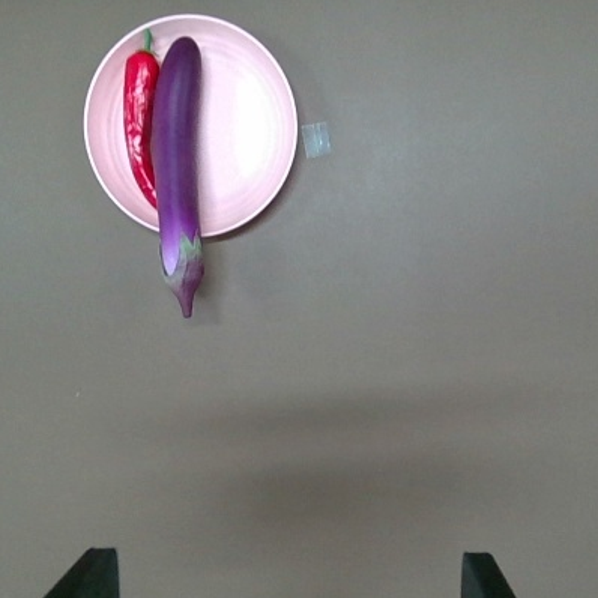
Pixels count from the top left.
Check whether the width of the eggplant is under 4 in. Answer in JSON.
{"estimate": true}
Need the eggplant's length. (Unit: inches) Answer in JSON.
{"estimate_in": 9.1}
